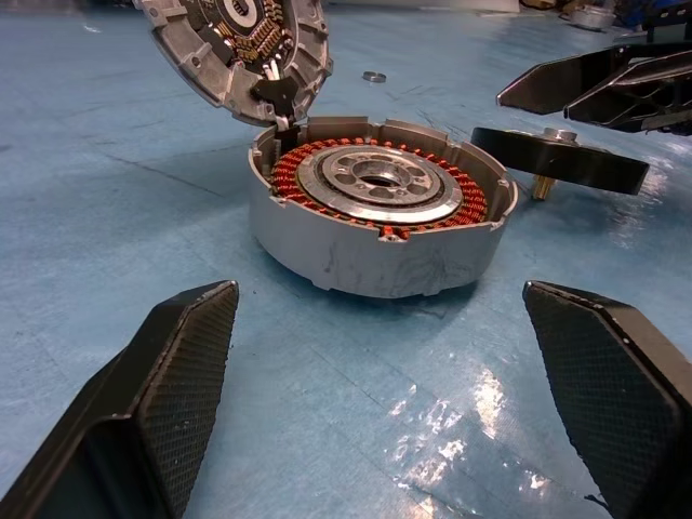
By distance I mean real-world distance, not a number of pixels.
The estimated distance from point (505, 142) to point (292, 241) is 11.7 cm.
The estimated distance from point (505, 350) to point (63, 296) is 13.2 cm.
The estimated distance from point (190, 228) to point (393, 238) is 8.2 cm.
The distance between the lens and point (505, 350) is 12.9 cm.
Point (292, 241) has a depth from the camera of 12.5 cm.
